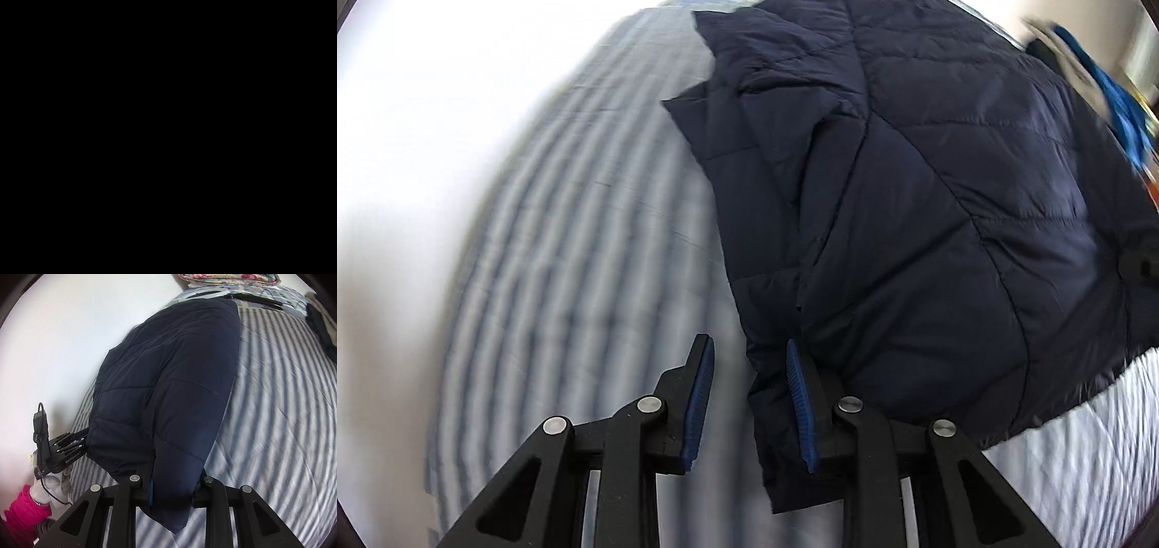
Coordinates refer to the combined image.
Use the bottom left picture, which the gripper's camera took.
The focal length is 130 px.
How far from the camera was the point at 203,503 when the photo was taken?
0.066m

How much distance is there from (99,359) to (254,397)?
0.491 m

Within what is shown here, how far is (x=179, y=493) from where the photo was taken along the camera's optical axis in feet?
0.262

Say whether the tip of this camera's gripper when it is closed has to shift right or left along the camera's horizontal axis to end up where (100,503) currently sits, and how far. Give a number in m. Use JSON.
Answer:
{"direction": "left", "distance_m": 0.040}

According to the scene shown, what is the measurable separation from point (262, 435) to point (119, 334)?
1.881 ft

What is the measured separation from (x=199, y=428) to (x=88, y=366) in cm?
45.8

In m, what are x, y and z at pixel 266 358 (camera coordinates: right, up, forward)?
(0.174, 0.110, 0.162)

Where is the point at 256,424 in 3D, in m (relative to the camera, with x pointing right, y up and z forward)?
(0.112, -0.004, 0.139)

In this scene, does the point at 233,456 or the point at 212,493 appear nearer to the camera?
the point at 212,493

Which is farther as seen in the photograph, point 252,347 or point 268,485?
point 252,347

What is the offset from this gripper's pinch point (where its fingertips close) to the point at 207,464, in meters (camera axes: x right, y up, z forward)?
(0.047, -0.017, 0.019)

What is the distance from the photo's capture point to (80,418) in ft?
1.180

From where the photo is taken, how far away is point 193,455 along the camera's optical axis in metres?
0.088

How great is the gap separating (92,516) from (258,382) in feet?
0.766

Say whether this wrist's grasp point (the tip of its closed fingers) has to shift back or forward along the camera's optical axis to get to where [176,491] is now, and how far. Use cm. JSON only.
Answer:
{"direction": "back", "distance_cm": 4.8}

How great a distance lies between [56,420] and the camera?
1.030ft

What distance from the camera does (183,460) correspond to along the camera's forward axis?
0.086m

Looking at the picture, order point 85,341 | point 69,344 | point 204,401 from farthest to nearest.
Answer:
point 85,341 → point 69,344 → point 204,401

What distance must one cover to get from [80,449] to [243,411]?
0.312 meters

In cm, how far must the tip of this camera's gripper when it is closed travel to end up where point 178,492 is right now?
5.1

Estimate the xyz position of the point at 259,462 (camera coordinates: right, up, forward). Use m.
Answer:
(0.107, -0.049, 0.119)

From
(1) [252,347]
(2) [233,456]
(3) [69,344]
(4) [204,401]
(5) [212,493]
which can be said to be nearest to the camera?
(5) [212,493]

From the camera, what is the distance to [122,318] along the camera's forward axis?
402 mm

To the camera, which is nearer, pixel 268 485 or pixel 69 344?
pixel 268 485

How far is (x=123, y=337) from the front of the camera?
0.447 m

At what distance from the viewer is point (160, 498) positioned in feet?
0.276

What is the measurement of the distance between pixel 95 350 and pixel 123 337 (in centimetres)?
14.3
